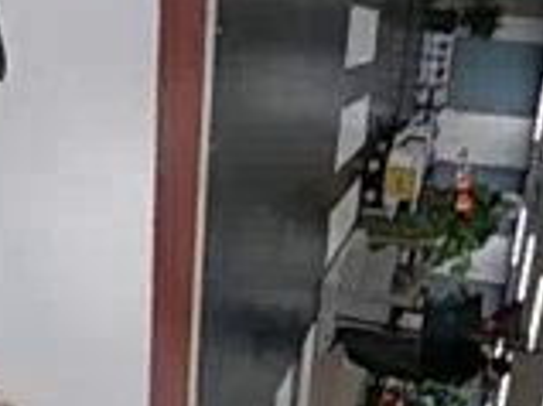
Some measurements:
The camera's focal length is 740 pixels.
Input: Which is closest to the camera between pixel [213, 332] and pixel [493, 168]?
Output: pixel [213, 332]
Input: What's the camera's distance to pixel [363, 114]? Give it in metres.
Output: 8.14 m
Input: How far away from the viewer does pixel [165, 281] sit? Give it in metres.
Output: 2.98 m
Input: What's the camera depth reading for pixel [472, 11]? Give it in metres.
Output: 14.07 m
